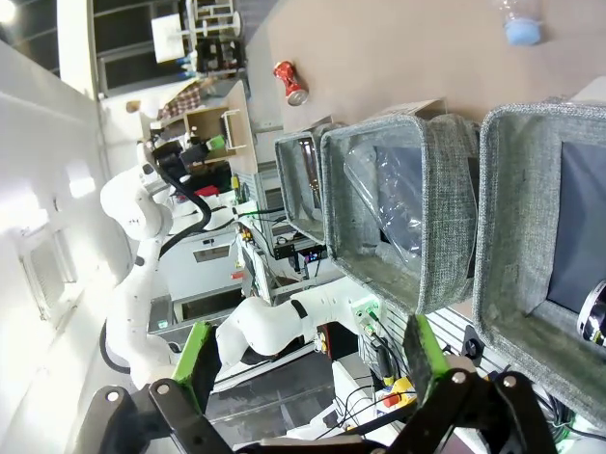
Is the spot at pixel [159, 54] less than 18 feet from the camera? Write 1 for yes and 0 for no.
Answer:
1
What's the depth of the spot at pixel [265, 203] in this frame, in feet?
Answer:
7
The spot at pixel [188, 51] — depth, in feet?
Answer:
14
Does the camera see the spot at pixel [587, 106] from a shorter distance than the spot at pixel [32, 200]? Write 1 for yes and 0 for no.
Answer:
1
Are the camera and the spot at pixel [95, 181] less than 6 feet apart? Write 1 for yes and 0 for no.
Answer:
0
How far from the camera would you say the spot at pixel [98, 213] is, in feet?
Answer:
13
